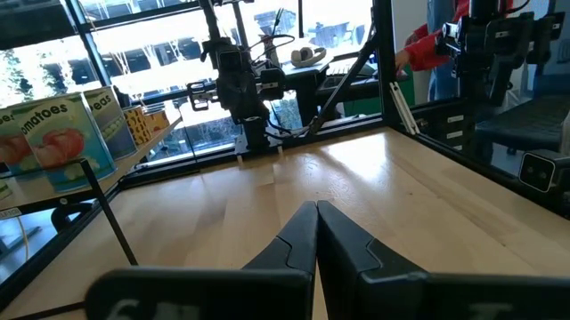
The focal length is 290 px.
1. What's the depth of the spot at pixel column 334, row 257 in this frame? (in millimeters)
76
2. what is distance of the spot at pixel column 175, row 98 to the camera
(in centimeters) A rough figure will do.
294
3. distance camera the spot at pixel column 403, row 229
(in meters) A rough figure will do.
0.37
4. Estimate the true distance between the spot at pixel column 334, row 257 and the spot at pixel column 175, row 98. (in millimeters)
3160
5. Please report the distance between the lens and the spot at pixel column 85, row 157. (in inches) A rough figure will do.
12
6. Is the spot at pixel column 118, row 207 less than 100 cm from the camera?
Yes.
